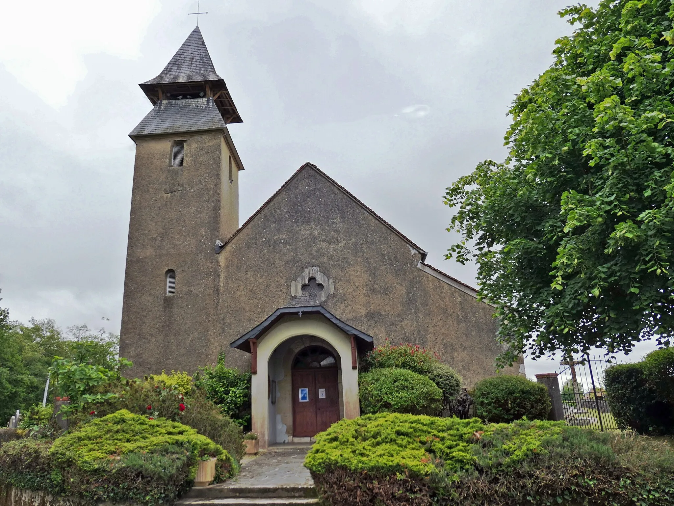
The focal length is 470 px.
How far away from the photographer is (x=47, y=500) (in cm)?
850

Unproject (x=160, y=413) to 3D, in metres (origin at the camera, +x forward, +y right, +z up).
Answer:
(10.08, -3.76, -3.42)

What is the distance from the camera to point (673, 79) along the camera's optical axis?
764 centimetres

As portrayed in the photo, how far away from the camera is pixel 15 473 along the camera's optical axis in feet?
30.2

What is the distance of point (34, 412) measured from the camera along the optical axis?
1282 cm

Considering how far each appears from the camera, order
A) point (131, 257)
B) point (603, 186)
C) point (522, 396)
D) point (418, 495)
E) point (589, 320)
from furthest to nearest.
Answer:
point (131, 257) → point (522, 396) → point (589, 320) → point (603, 186) → point (418, 495)

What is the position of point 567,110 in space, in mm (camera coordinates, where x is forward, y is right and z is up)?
(8383, 4078, 2526)

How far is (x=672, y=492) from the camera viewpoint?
5.88 metres

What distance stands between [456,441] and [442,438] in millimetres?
249

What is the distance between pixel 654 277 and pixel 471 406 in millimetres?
7548

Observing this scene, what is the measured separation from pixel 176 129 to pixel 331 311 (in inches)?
418

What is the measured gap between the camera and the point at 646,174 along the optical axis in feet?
24.9

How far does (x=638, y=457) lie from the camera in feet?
21.1

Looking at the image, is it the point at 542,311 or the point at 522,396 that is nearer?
the point at 542,311

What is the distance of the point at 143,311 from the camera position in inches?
690

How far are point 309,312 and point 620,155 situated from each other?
29.9ft

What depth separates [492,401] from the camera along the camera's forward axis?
40.6 feet

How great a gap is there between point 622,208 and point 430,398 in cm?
717

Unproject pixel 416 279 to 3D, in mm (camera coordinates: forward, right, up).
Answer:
(16391, 2760, -922)

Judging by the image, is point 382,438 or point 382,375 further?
point 382,375

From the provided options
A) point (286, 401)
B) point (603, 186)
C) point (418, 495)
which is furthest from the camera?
point (286, 401)

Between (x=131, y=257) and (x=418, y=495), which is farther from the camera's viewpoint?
(x=131, y=257)

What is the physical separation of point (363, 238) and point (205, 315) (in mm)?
6387
